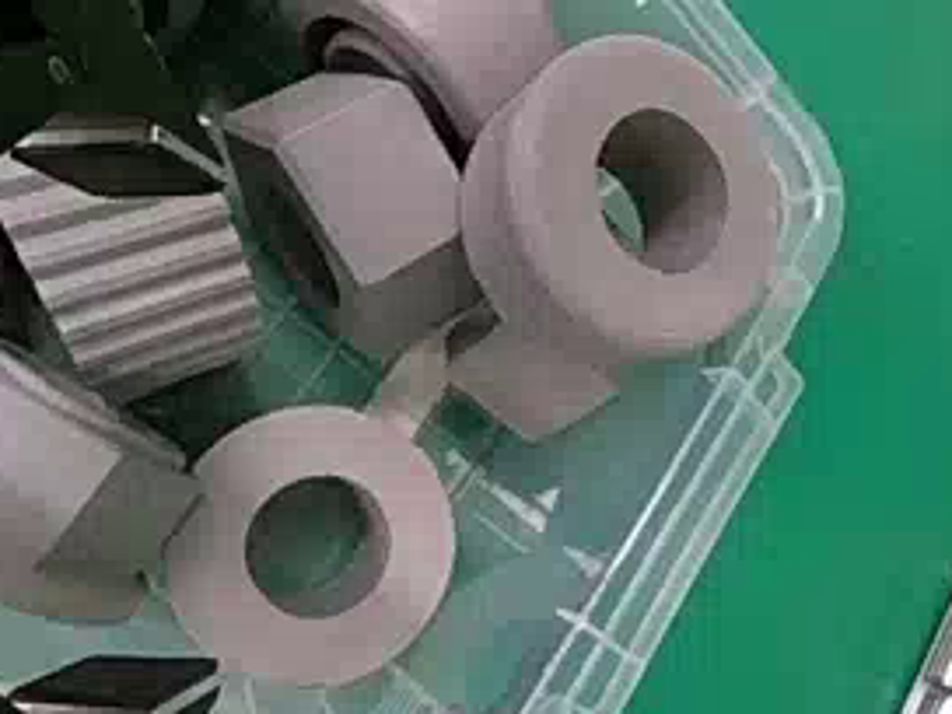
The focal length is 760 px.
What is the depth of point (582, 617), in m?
0.219
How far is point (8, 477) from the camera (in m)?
0.187
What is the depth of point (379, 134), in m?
0.237
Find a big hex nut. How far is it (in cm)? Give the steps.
Pixel: (348, 180)
Edge pixels: (292, 87), (430, 326)
Apparent size = √((430 − 292)² + (326 − 87)²) = 276 px
Physical size ≈ 9.0 cm
Distance = focal length × physical size ÷ apparent size = 760 × 9.0 ÷ 276 = 24.8 cm
